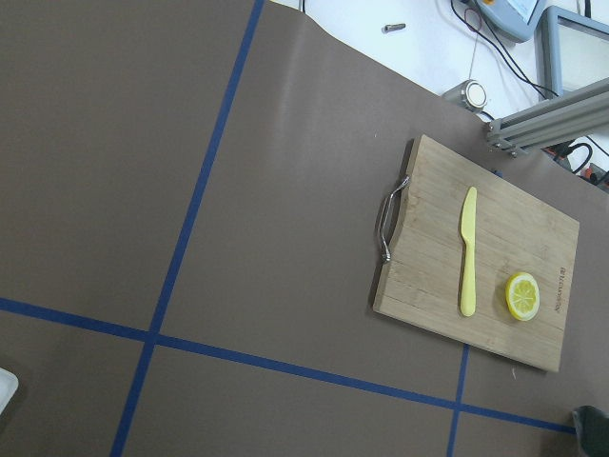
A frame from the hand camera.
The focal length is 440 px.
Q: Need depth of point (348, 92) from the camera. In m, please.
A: around 0.554 metres
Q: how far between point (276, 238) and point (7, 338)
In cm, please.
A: around 26.6 centimetres
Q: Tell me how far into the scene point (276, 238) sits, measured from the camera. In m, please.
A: around 0.495 metres
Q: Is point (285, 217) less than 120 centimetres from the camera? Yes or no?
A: yes
